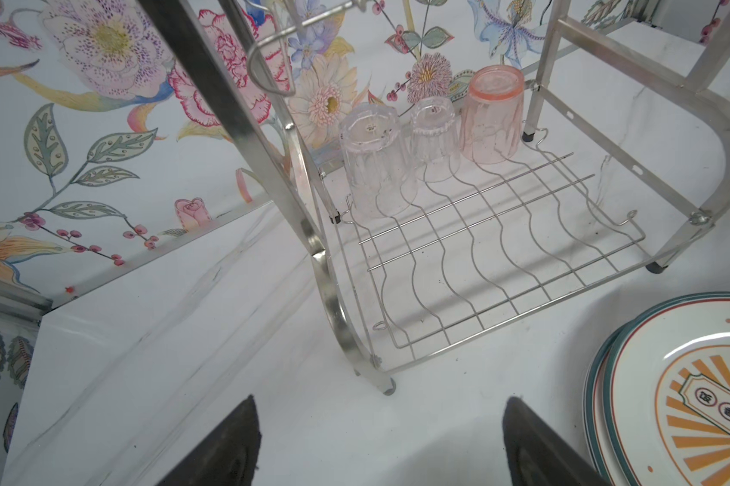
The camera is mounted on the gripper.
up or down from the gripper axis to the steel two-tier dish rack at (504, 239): Down.
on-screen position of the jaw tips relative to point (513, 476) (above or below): Above.
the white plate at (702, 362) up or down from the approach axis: Down.
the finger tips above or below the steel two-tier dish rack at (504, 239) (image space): Below.
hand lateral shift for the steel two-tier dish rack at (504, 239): 15.5 centimetres right.
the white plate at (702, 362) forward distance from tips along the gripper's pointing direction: 11.5 centimetres.
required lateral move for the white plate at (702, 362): Right.
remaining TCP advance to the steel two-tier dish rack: 26.1 centimetres.
